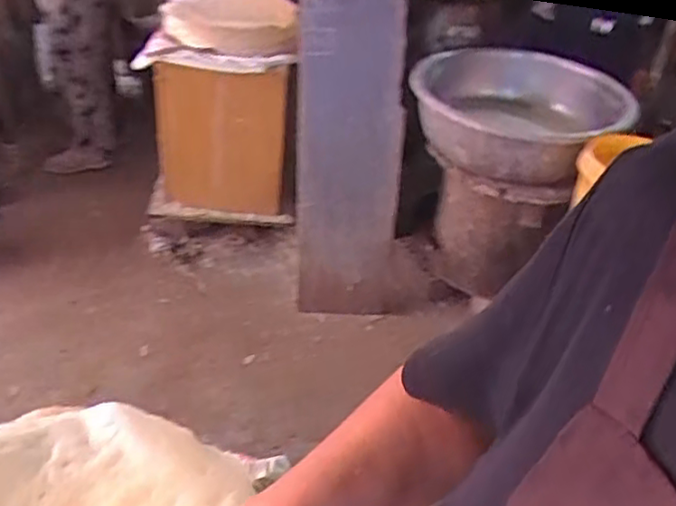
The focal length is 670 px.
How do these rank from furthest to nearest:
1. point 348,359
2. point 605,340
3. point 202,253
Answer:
point 202,253 → point 348,359 → point 605,340

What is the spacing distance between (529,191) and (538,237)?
0.202 m

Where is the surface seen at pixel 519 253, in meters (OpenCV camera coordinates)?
(0.481, 0.001, 1.791)

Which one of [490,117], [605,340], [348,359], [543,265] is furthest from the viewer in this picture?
[348,359]

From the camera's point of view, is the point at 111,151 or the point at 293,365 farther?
the point at 111,151

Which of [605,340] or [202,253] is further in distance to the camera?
[202,253]

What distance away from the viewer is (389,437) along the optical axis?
407 mm

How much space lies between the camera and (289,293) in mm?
2125

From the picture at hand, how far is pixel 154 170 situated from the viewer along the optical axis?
2299 mm

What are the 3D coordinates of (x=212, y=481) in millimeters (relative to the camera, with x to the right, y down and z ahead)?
(-117, 214, 632)

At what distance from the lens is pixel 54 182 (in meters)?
2.449

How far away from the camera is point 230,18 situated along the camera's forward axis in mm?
1801

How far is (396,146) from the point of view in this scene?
6.515 ft

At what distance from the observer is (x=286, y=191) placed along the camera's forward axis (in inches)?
78.82

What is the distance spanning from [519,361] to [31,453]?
1.743 ft

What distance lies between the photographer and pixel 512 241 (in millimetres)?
1779

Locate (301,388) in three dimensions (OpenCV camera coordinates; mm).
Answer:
(-99, 364, 1815)

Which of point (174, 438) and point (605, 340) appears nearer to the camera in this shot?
point (605, 340)

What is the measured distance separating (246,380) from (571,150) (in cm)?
100.8

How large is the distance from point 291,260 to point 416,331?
0.493 meters

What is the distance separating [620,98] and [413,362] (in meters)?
1.561

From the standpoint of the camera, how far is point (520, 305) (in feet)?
1.067

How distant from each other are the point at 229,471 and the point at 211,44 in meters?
1.615
